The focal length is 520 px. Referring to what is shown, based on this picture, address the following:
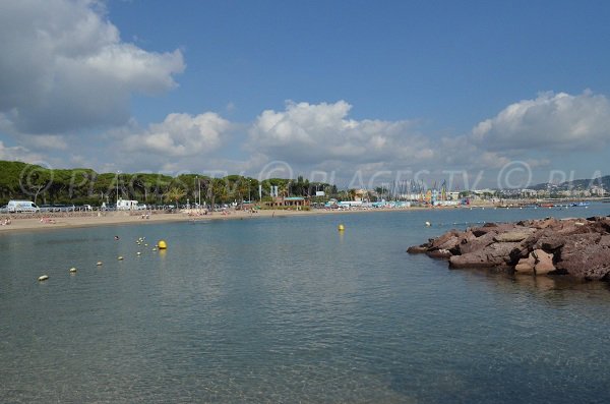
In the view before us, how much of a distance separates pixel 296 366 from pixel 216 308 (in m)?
8.89

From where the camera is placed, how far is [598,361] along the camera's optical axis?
14977 millimetres

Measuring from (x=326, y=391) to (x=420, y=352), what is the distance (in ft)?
13.8

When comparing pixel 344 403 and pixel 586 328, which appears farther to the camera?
pixel 586 328

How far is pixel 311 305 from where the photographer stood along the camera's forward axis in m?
23.4

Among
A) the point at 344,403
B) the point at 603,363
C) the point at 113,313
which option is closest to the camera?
the point at 344,403

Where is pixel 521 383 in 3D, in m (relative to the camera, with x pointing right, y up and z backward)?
(5.65, -4.73, -13.54)

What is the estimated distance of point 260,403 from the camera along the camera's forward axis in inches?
496

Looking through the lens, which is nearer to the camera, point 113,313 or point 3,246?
point 113,313

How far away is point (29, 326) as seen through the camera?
2059 centimetres

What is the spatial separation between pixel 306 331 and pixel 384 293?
8.00 m

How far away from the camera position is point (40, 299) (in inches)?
1030

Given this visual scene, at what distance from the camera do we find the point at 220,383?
45.8 ft

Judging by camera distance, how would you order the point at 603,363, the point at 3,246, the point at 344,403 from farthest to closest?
the point at 3,246
the point at 603,363
the point at 344,403

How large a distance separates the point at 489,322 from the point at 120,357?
526 inches

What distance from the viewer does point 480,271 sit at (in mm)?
33062

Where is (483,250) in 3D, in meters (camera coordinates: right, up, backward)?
(12.31, -3.37, -35.72)

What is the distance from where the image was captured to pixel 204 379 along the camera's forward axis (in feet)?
46.9

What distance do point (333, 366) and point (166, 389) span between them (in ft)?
15.5

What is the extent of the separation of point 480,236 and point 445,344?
26418 mm

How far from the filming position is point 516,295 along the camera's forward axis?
81.3 ft

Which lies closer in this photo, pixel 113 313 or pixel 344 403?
pixel 344 403

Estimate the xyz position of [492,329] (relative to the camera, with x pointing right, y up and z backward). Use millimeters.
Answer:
(6808, -4613, -18797)
